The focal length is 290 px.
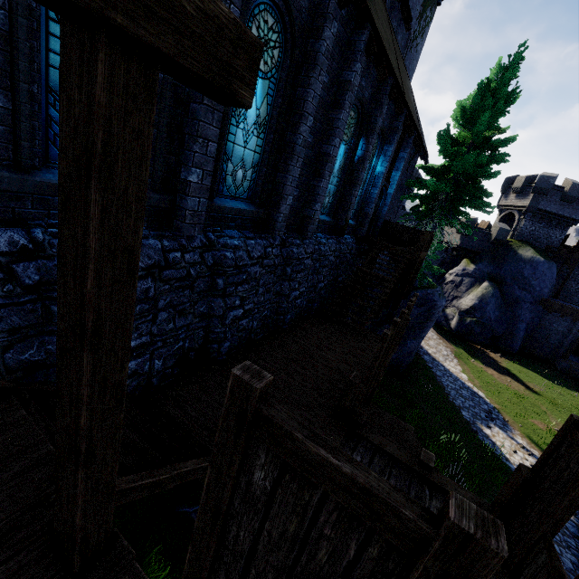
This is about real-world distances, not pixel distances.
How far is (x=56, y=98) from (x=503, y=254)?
3781cm

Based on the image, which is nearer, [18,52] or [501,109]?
[18,52]

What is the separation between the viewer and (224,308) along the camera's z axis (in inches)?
263

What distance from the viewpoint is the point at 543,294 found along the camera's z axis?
29.2 m

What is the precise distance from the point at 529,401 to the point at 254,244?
24210 mm

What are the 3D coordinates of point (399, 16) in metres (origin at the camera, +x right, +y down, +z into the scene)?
(6.02, -14.94, 15.85)

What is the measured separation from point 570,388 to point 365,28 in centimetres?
3115

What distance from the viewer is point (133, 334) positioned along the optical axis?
4867 mm

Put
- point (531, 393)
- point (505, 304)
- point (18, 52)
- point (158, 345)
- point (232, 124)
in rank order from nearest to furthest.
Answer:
point (18, 52) → point (158, 345) → point (232, 124) → point (531, 393) → point (505, 304)

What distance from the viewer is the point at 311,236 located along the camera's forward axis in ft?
32.1

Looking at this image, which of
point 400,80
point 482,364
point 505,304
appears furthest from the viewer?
point 505,304

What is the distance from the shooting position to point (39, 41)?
10.4 ft

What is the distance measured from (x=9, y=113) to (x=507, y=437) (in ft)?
72.7

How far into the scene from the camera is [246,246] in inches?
275

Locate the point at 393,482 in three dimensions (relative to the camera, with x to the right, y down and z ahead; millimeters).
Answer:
(1854, 3427, 5137)

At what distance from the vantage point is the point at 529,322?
29.2 m

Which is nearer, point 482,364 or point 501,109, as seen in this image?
point 501,109

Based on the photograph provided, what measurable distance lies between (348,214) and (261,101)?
6460 mm

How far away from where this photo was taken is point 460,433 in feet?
49.2

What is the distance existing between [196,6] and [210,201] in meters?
4.89

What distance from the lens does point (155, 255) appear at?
480 cm

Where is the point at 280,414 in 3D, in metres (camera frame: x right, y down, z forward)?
(-0.04, 0.55, 1.28)

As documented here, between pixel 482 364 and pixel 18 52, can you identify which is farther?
pixel 482 364
